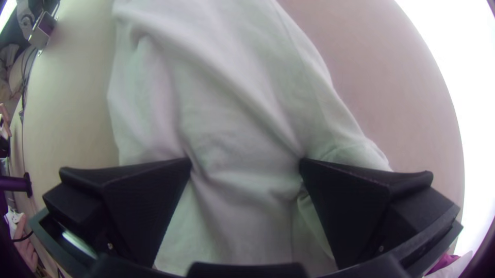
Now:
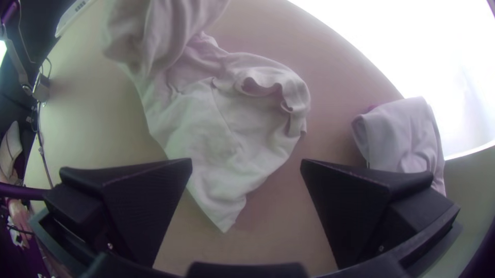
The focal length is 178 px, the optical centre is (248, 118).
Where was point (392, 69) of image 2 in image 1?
out of view
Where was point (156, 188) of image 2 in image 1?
on the gripper
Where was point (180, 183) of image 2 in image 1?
on the gripper
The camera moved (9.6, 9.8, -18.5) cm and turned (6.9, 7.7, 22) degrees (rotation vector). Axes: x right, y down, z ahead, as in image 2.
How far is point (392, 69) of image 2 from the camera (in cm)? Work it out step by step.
In image 1: out of view, so can't triangulate
Depth ≈ 31.5 cm
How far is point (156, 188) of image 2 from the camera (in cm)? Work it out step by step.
In image 1: it moves with the camera, so can't triangulate
Depth ≈ 6.5 cm
